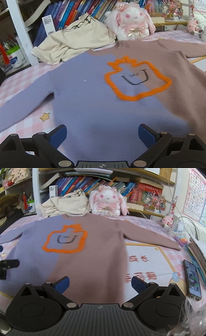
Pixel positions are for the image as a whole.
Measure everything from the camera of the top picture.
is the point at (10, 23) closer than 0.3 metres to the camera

no

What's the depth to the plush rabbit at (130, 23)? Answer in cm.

47.7 centimetres

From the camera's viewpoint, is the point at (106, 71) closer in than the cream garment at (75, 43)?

yes

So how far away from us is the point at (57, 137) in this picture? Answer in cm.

10.4 centimetres

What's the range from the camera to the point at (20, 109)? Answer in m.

0.283 metres

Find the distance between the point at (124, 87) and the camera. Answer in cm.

28.2 centimetres

